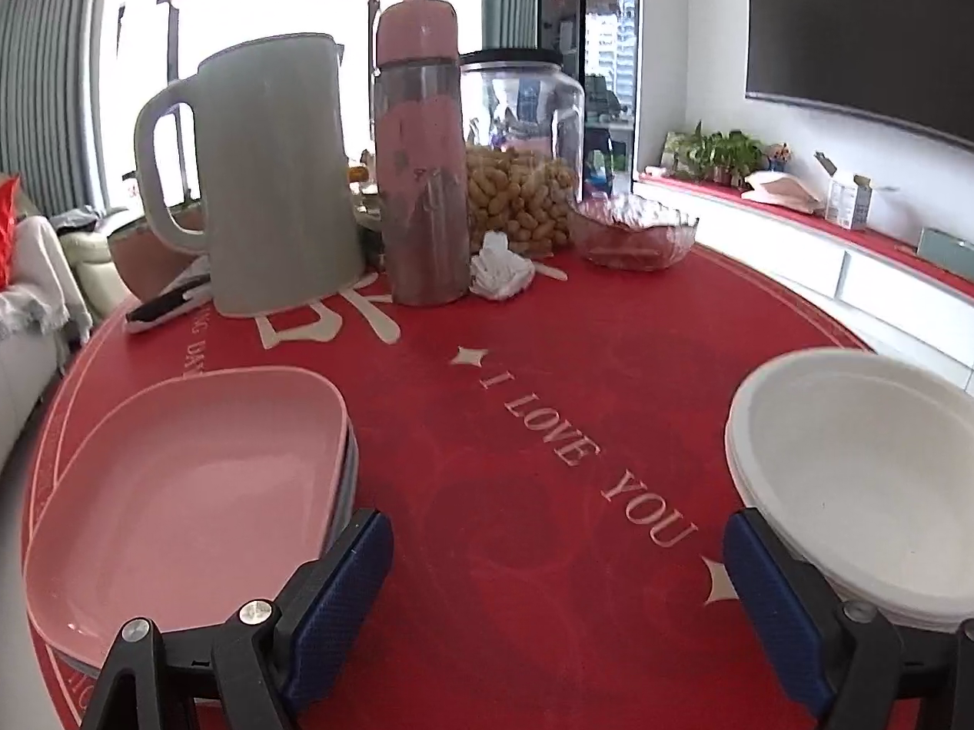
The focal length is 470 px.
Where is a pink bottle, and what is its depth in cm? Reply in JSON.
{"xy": [423, 156], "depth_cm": 28.1}
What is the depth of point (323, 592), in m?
0.077
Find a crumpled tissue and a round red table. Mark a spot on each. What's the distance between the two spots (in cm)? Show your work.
Crumpled tissue: at (501, 271), depth ≈ 34.8 cm
Round red table: at (538, 448), depth ≈ 20.9 cm
Difference in the image plane ≈ 12.0 cm
Depth difference = 34.8 - 20.9 = 13.9 cm
Distance = sqrt(difference in the image plane^2 + depth difference^2) = sqrt(12.0^2 + 13.9^2) = 18.4 cm
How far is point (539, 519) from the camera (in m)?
0.174
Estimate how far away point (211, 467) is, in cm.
16.0
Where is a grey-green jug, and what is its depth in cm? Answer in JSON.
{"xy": [277, 171], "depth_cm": 30.4}
